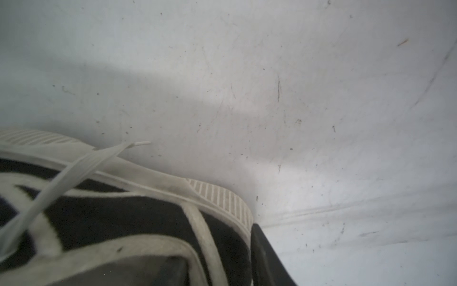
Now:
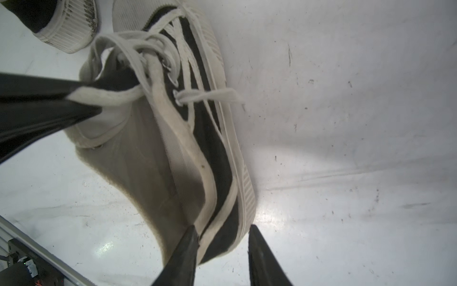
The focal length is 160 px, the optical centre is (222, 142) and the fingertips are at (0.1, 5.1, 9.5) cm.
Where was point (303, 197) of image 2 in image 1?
[281, 233]
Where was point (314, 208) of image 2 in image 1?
[291, 243]
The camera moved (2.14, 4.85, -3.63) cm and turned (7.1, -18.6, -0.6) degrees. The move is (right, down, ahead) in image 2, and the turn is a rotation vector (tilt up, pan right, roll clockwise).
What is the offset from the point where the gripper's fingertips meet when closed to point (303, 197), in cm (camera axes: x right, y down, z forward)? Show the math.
Same point in image 1: (281, 233)
Lens distortion: small
Corrected for the turn = (281, 233) rotated by (-7.1, 18.6, 0.6) degrees = (360, 287)
Shift in y = 287 − 197 = 90 px
Pixels from centre = 287 − 142 = 145 px
Depth = (focal length × move down − pixels from centre × move ahead) / shift = (160 × 4.85 − 145 × (-3.63)) / 90 = (776 − (-526.35)) / 90 = 1302.35 / 90 = 14.5 cm
Right of the camera ≈ 7.4 cm
Down from the camera ≈ 4.6 cm
Offset = (right, down, depth) − fingertips = (7.4, 4.6, 14.5) − (0.1, 5.1, 9.5) = (7.3, -0.5, 5.0) cm
Between the fingers? no
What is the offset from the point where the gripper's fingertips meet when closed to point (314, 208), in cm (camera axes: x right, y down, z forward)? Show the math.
Same point in image 1: (291, 243)
Lens distortion: small
Corrected for the turn = (291, 243) rotated by (-7.1, 18.6, 0.6) degrees = (378, 306)
Shift in y = 306 − 208 = 98 px
Pixels from centre = 306 − 142 = 164 px
Depth = (focal length × move down − pixels from centre × move ahead) / shift = (160 × 4.85 − 164 × (-3.63)) / 98 = (776 − (-595.32)) / 98 = 1371.32 / 98 = 14.0 cm
Right of the camera ≈ 8.1 cm
Down from the camera ≈ 5.4 cm
Offset = (right, down, depth) − fingertips = (8.1, 5.4, 14.0) − (0.1, 5.1, 9.5) = (8.0, 0.3, 4.5) cm
Between the fingers? no
